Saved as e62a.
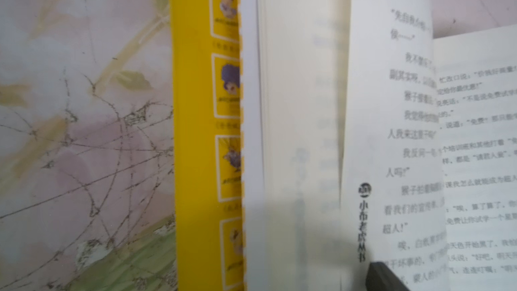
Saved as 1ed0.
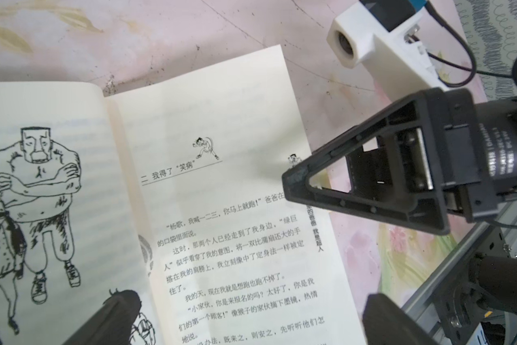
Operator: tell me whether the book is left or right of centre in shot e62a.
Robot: Right
